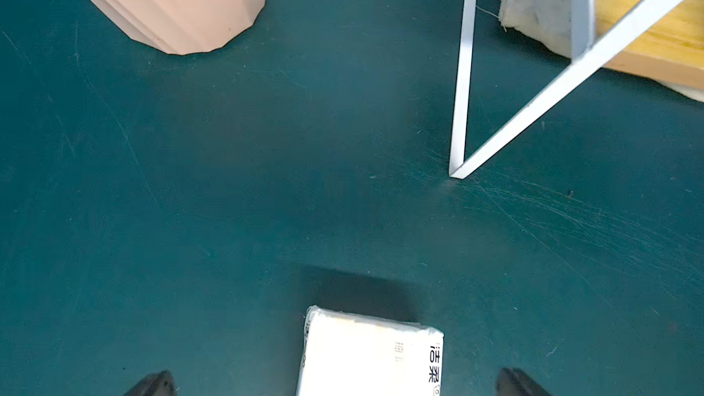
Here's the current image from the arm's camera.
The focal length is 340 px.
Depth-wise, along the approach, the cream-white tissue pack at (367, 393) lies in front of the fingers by 0.07 m.
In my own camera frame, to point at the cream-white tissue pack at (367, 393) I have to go down.
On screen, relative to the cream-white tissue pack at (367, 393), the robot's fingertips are higher.
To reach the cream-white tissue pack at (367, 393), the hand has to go right.
